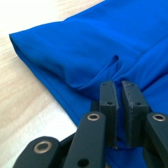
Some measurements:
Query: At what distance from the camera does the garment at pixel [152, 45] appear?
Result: 12.9 centimeters.
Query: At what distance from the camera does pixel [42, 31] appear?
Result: 12.9 centimeters.
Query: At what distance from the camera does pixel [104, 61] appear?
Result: 11.3 centimeters.
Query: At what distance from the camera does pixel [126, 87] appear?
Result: 9.1 centimeters.
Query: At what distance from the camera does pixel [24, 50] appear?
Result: 11.3 centimeters.
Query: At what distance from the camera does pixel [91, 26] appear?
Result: 13.6 centimeters.
